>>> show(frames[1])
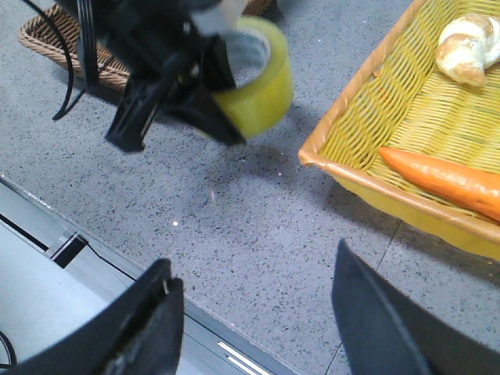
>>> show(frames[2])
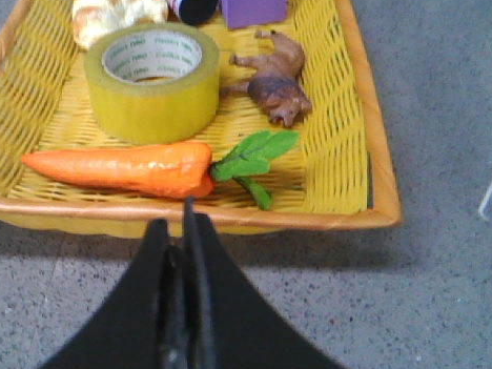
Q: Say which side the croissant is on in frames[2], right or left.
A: Left
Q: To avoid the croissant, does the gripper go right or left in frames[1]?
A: Left
